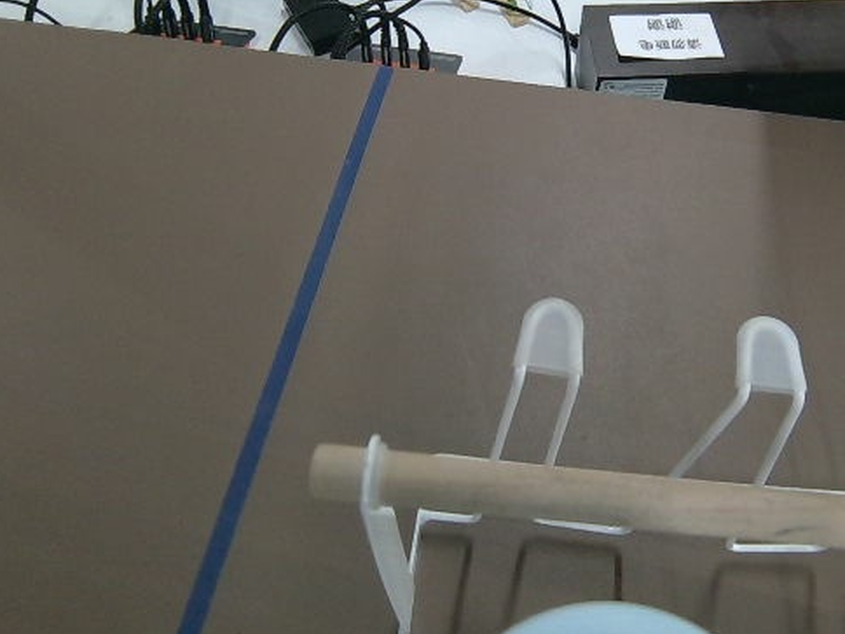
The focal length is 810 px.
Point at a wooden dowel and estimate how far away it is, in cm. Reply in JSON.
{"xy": [447, 484], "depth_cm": 19.9}
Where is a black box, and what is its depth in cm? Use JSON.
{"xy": [800, 56], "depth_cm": 60.1}
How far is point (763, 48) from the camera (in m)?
0.606
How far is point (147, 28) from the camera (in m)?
0.582
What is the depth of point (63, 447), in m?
0.376
